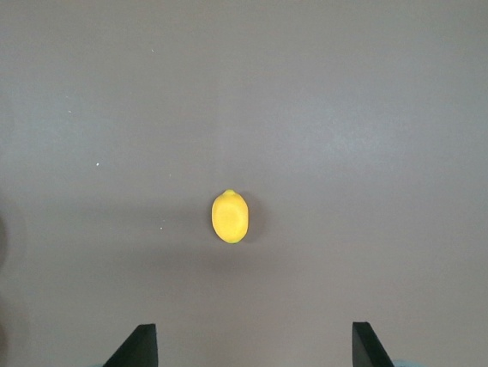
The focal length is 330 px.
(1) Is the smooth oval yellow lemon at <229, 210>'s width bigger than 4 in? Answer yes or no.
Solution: no
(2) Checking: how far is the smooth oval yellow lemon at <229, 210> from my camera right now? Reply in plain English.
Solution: The estimated depth of the smooth oval yellow lemon at <229, 210> from the camera is 54.7 cm.
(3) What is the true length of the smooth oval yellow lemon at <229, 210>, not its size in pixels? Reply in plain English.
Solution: The actual length of the smooth oval yellow lemon at <229, 210> is close to 9.0 cm.
